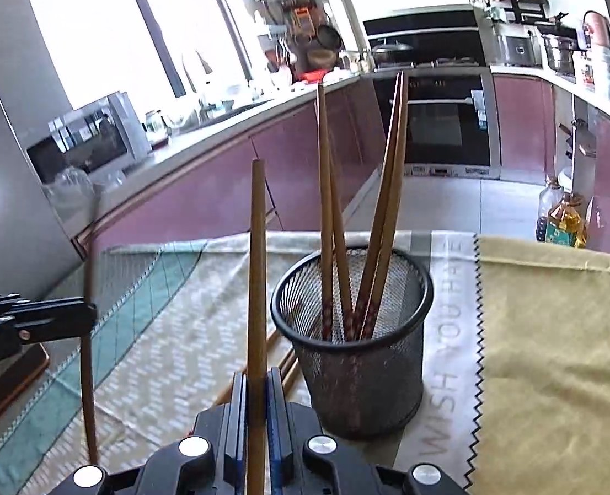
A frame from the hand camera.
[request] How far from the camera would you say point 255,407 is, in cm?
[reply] Approx. 10.3 centimetres.
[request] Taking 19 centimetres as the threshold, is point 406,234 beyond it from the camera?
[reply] Yes.
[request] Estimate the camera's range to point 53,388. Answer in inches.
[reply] Approx. 11.1 inches.
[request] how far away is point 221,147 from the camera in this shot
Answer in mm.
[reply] Approx. 1033 millimetres.
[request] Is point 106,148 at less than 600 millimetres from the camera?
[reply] No.
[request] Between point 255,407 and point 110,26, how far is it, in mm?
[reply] Approx. 1872 millimetres.
